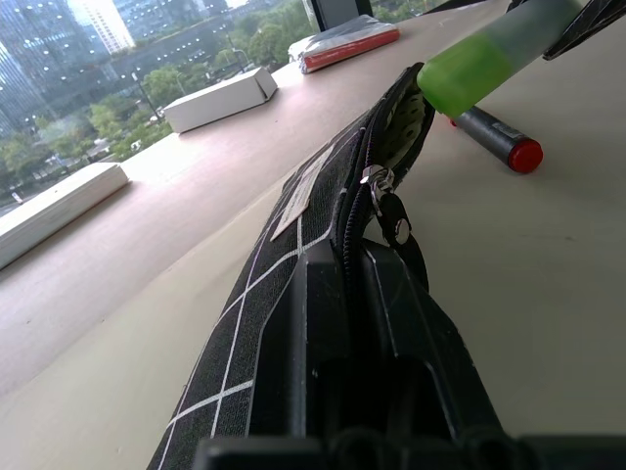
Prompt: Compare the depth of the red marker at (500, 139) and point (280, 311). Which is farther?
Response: red marker at (500, 139)

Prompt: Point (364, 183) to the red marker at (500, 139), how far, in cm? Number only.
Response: 11.8

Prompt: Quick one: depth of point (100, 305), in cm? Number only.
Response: 23.2

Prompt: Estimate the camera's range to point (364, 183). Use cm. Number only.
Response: 10.7

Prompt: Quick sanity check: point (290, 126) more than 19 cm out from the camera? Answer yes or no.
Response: Yes

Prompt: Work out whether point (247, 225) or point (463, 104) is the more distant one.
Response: point (247, 225)

